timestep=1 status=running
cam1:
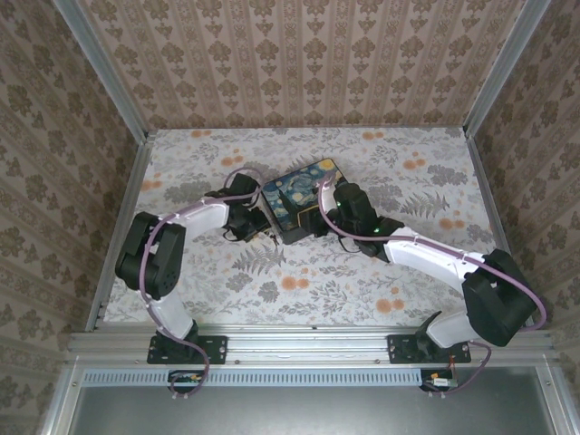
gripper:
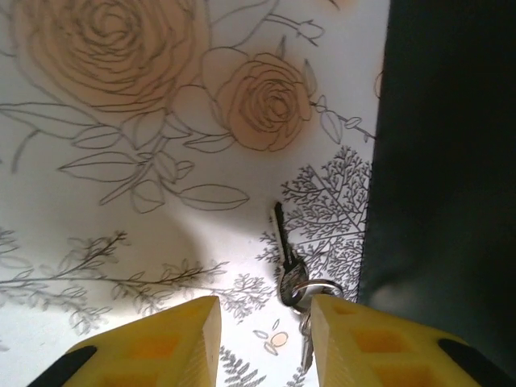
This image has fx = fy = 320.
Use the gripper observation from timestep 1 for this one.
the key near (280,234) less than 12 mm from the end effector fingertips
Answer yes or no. no
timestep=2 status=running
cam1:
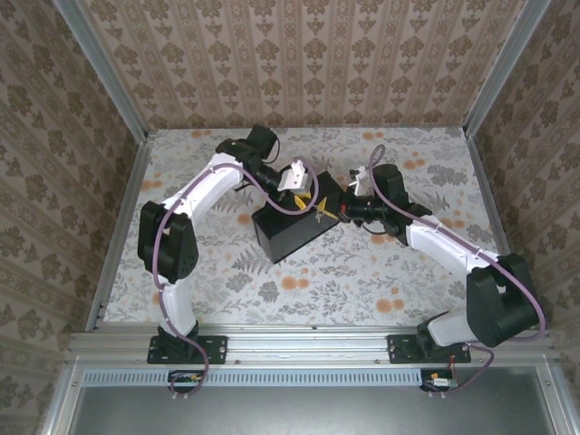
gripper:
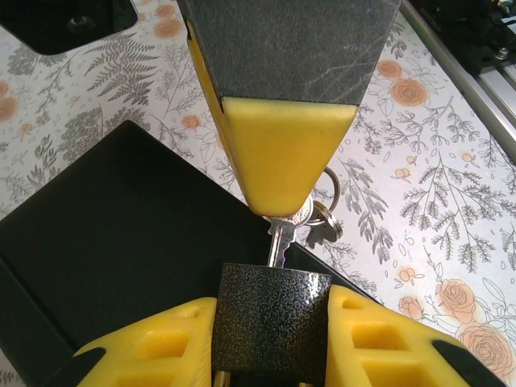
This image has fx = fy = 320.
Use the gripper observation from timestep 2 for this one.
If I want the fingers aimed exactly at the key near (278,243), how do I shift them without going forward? right 4 mm, then up 15 mm
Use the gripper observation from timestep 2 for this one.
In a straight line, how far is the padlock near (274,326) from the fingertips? 11 mm
